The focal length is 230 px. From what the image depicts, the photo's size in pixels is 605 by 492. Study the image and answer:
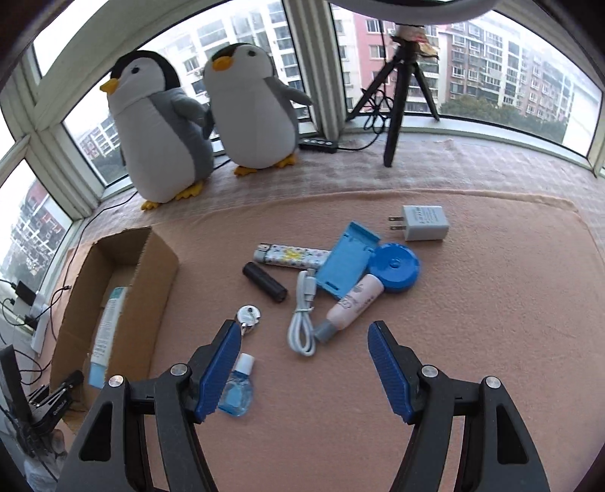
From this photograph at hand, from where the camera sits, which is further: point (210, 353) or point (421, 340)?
point (421, 340)

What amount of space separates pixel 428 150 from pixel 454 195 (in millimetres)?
123

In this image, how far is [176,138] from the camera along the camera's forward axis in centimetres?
29.2

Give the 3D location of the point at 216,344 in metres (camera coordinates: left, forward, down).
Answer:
(0.037, 0.090, 0.034)

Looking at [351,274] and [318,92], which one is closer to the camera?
[351,274]

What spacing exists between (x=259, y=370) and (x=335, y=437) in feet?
0.288

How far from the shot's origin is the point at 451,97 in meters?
0.304

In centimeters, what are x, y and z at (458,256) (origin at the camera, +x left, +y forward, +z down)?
(-16.2, 20.7, -0.7)

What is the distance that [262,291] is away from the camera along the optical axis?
9.07 inches

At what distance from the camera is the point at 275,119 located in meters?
0.283

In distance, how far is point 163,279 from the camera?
0.238m

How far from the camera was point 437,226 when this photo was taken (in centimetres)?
20.7

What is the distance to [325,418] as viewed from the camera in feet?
0.510

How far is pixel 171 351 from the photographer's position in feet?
0.685

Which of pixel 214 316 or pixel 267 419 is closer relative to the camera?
pixel 267 419

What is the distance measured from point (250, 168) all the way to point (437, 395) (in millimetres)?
378

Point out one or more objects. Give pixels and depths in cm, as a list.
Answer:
- box (151, 265): 21.7 cm
- black tripod (397, 95): 23.9 cm

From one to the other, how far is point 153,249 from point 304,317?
0.181 metres
